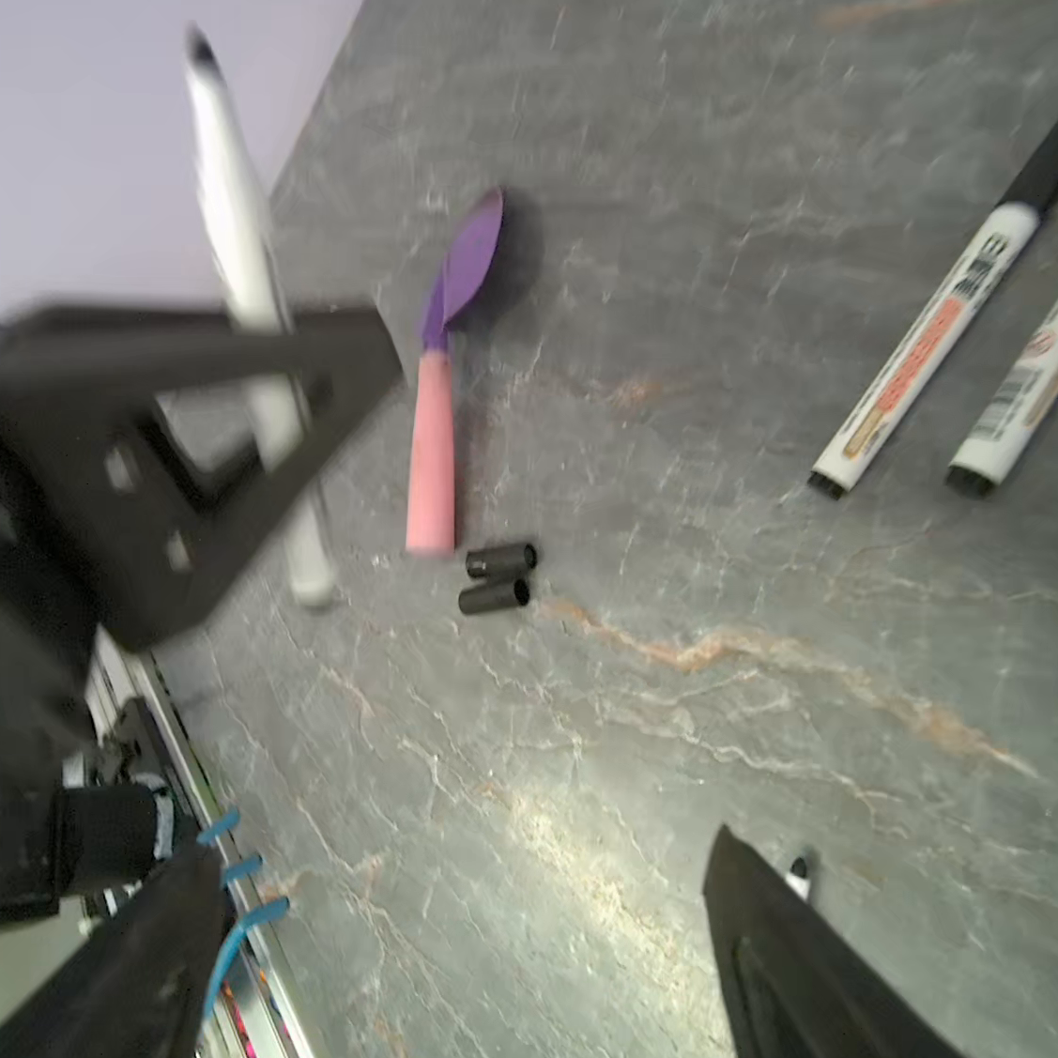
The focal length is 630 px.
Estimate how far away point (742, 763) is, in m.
0.230
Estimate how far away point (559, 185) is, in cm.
34.1
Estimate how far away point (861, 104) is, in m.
0.251
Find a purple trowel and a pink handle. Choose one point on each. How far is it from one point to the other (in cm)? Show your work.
Purple trowel: at (473, 250), depth ≈ 34.0 cm
Pink handle: at (429, 477), depth ≈ 32.6 cm
Offset in the image plane ≈ 11.7 cm
Depth offset = 34.0 - 32.6 = 1.4 cm
Straight-line distance = sqrt(offset in the image plane^2 + depth offset^2) = sqrt(11.7^2 + 1.4^2) = 11.8 cm
